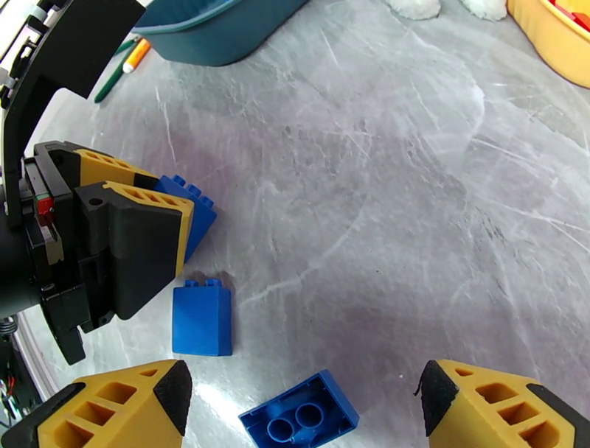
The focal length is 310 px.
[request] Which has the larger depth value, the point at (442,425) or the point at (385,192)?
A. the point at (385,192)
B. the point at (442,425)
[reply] A.
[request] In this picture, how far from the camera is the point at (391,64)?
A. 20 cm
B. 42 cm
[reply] A.
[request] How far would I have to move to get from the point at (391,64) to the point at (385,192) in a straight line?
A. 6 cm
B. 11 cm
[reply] B.
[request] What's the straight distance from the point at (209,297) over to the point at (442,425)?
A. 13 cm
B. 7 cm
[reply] A.
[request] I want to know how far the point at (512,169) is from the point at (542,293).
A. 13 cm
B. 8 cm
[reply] B.
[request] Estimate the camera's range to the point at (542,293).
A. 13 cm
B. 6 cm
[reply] A.
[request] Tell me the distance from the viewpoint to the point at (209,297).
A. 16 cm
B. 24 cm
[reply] A.
